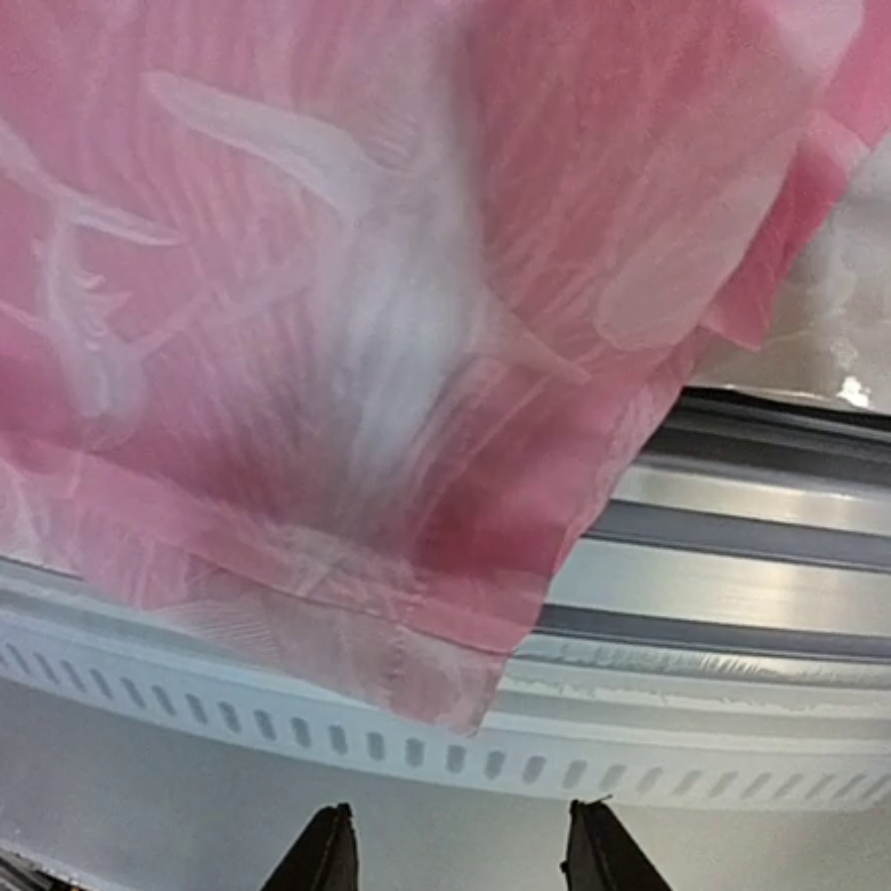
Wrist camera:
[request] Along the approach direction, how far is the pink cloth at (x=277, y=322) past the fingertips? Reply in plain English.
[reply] The approach-axis offset between the TCP and the pink cloth at (x=277, y=322) is 4.1 centimeters.
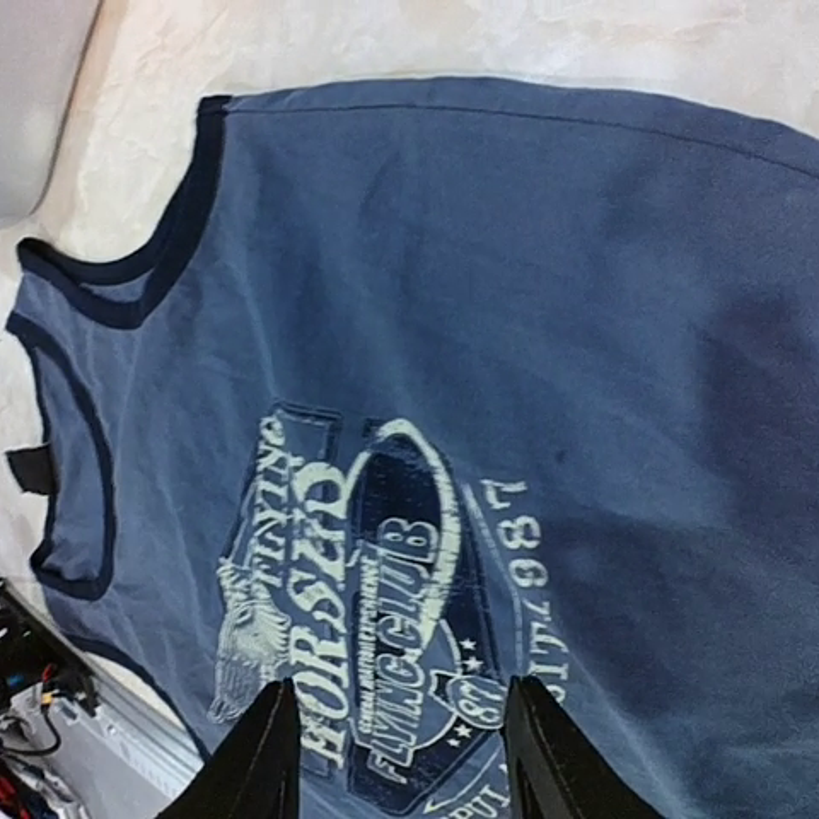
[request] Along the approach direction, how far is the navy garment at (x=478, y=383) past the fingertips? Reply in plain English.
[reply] The approach-axis offset between the TCP and the navy garment at (x=478, y=383) is 14.2 centimeters.
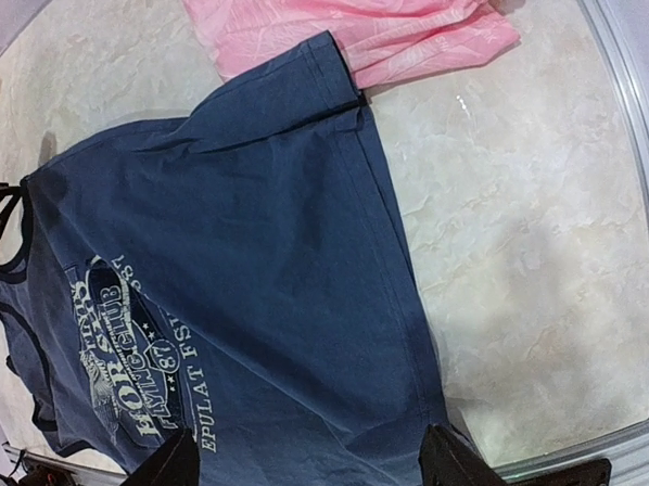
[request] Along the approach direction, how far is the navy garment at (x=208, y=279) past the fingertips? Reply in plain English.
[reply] The approach-axis offset between the TCP and the navy garment at (x=208, y=279) is 23.1 centimeters.
